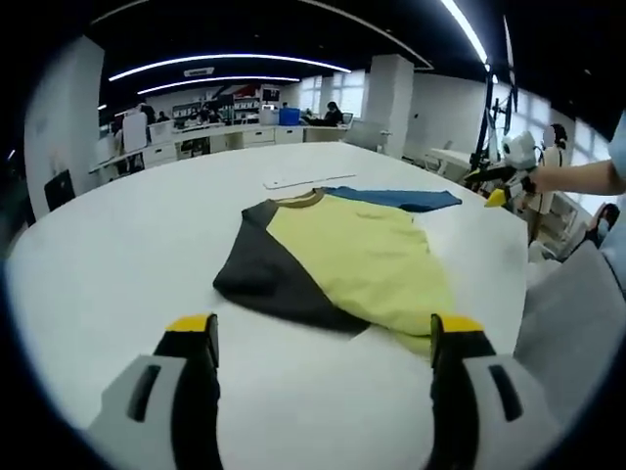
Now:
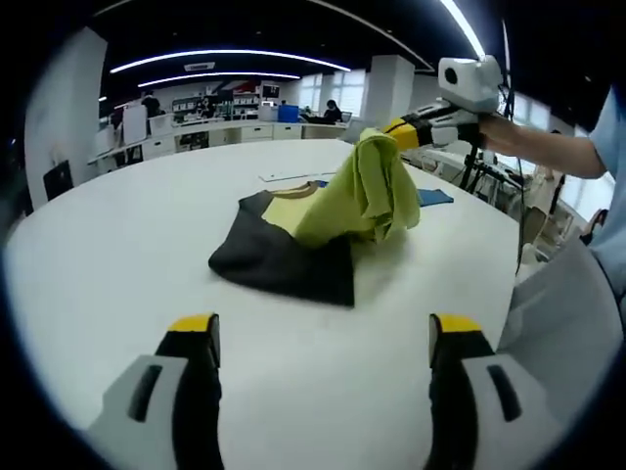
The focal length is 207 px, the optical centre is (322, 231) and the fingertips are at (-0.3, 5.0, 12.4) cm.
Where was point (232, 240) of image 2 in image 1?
[236, 255]
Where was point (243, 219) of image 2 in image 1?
[247, 232]
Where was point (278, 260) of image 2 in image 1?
[284, 276]
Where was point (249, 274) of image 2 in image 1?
[255, 293]
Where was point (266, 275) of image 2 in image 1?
[273, 294]
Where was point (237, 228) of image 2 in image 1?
[241, 242]
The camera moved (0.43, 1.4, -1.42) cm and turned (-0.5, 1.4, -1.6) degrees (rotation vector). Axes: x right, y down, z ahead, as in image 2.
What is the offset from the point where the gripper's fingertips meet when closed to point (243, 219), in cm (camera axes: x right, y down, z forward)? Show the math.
Match in image 1: (247, 232)
Lens distortion: small
With the camera's turn undone = (247, 232) rotated by (0.5, -1.4, 1.6) degrees = (241, 228)
Disparity in y = 228 − 219 = 9 px, too small to triangulate
Depth by eye ≈ 32.8 cm
Right of the camera ≈ -13.2 cm
Down from the camera ≈ -1.9 cm
From the fingertips = (right, down, depth) − fingertips = (-13.2, -1.9, 32.8) − (-0.3, 5.0, 12.4) = (-12.9, -6.9, 20.4) cm
Between the fingers? no
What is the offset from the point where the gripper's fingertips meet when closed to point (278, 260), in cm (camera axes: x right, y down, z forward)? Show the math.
Match in image 1: (284, 276)
Lens distortion: small
With the camera's turn undone = (284, 276) rotated by (0.5, -1.4, 1.6) degrees = (278, 273)
Disparity in y = 273 − 260 = 13 px
Pixels from centre = 273 − 231 = 42 px
Depth = (focal length × move down − pixels from centre × move ahead) / disparity = (207 × 1.4 − 42 × (-1.42)) / 13 = (289.8 − (-59.64)) / 13 = 349.44 / 13 = 26.9 cm
Right of the camera ≈ -5.8 cm
Down from the camera ≈ 4.0 cm
From the fingertips = (right, down, depth) − fingertips = (-5.8, 4.0, 26.9) − (-0.3, 5.0, 12.4) = (-5.5, -1.0, 14.5) cm
Between the fingers? no
